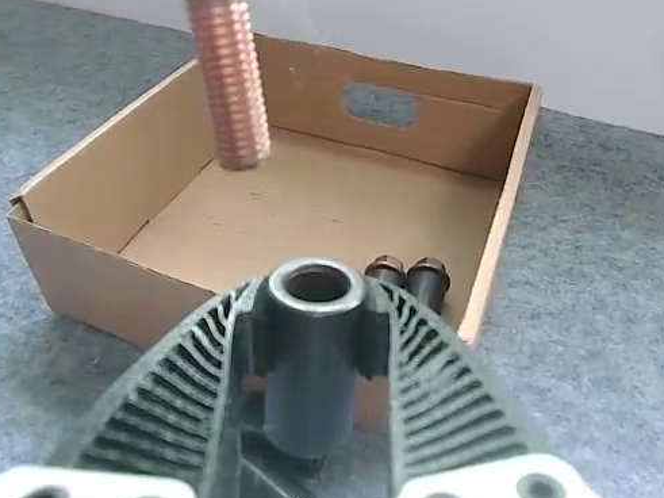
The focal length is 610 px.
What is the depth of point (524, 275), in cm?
31.3
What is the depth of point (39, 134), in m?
0.413
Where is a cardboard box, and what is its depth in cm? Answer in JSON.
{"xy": [130, 229], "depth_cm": 32.3}
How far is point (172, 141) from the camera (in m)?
0.341
